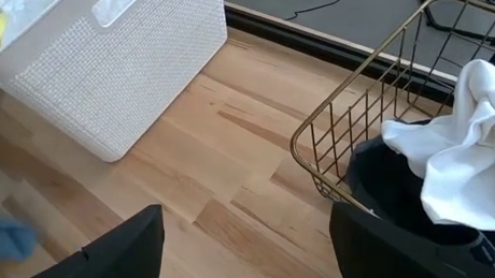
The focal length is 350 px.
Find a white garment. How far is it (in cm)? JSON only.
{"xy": [482, 152], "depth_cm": 25.5}
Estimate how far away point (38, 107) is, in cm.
33.1
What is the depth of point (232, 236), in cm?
37.8
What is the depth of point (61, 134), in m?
0.51
